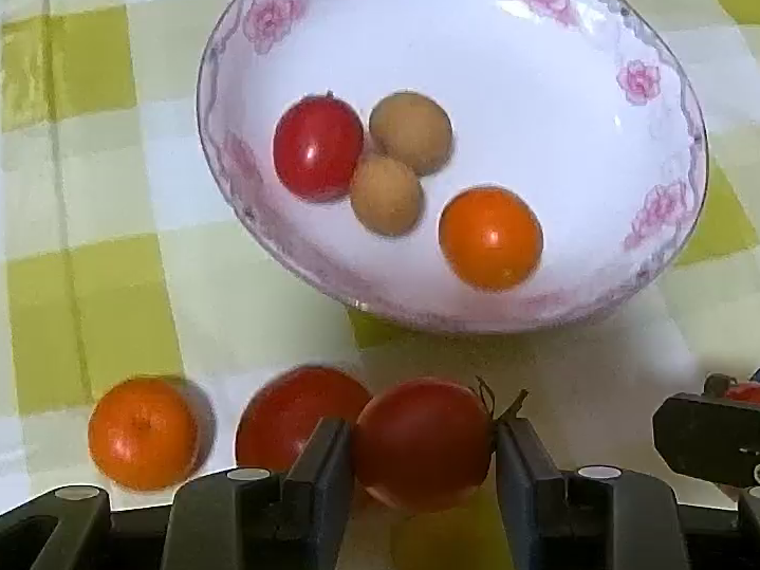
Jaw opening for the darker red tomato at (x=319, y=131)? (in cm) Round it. 3 cm.
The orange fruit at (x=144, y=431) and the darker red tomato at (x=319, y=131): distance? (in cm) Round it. 11 cm.
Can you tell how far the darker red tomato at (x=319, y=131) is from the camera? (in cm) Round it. 25 cm.
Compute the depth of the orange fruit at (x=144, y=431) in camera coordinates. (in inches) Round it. 8 in.
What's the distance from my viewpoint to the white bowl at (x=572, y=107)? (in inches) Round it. 12 in.
